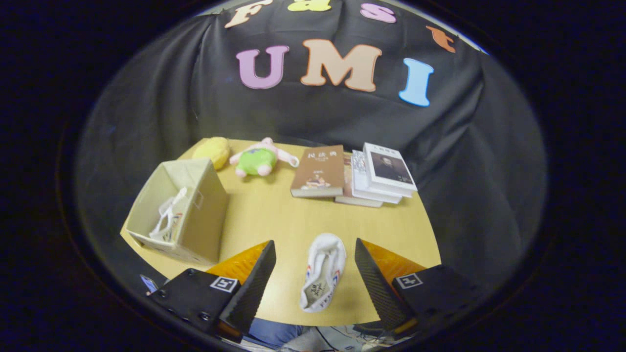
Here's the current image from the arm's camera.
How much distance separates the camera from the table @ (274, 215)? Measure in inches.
17.7

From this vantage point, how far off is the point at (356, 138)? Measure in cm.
83.3

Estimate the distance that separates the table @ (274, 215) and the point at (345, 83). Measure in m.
0.739

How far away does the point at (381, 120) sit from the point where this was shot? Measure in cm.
72.7

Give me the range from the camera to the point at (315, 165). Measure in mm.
570

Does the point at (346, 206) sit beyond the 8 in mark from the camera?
yes

